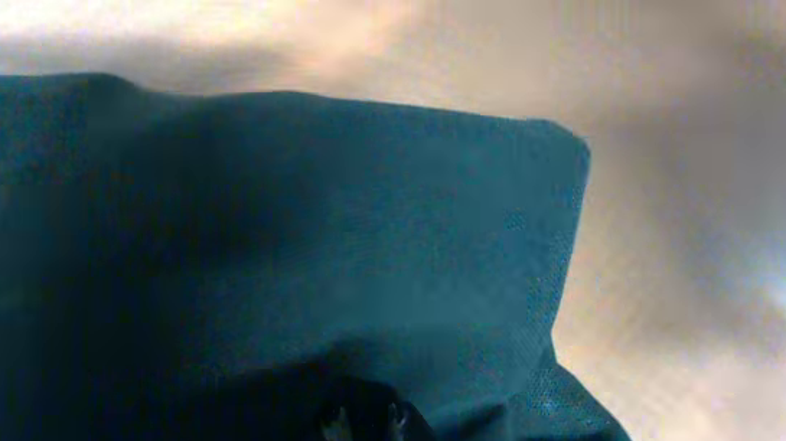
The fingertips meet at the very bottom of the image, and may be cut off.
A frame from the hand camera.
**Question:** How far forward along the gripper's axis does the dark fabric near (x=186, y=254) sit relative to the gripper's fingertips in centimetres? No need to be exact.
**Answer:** 4

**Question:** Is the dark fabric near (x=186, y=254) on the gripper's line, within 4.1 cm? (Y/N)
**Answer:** N

